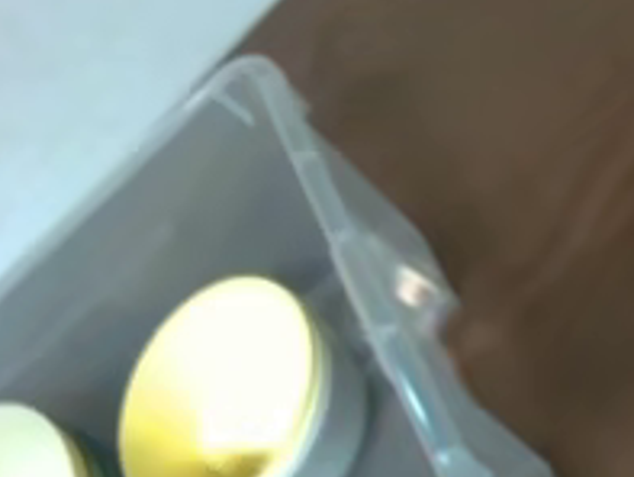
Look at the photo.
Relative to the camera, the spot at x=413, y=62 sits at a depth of 24.3 in.
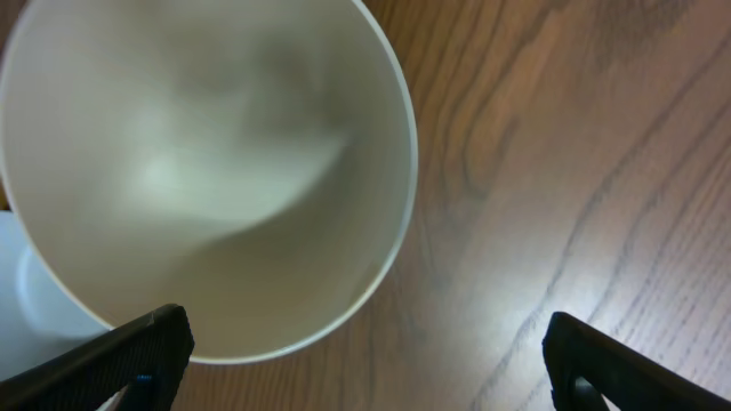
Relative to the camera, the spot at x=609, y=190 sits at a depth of 7.4 in.
